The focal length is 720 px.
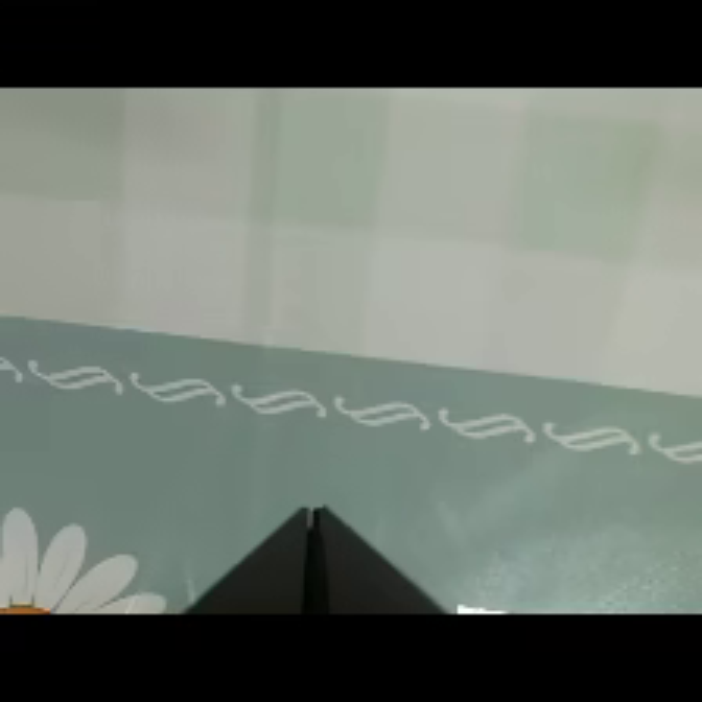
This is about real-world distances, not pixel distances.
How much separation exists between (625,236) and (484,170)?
50 mm

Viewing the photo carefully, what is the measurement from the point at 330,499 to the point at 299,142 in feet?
0.410

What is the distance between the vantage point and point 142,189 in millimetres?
232

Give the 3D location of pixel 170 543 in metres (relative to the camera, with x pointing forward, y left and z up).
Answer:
(0.274, 0.051, -0.059)

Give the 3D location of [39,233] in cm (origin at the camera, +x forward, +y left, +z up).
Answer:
(23.8, 8.8, 5.2)

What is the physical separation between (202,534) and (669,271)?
0.610 ft

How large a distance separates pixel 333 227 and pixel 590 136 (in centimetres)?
8.2

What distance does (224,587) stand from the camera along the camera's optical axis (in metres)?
0.141

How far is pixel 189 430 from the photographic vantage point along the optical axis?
0.848 ft

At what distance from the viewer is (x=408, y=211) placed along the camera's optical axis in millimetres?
229

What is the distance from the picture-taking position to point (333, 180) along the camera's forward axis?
227 millimetres

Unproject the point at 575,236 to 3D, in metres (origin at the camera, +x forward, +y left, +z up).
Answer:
(0.229, -0.086, 0.049)

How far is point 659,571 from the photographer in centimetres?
26.7

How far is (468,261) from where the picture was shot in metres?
0.233

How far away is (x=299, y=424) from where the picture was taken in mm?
255

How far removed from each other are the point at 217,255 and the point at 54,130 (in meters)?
0.063

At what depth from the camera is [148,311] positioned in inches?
9.65

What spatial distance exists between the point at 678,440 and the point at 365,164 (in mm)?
142
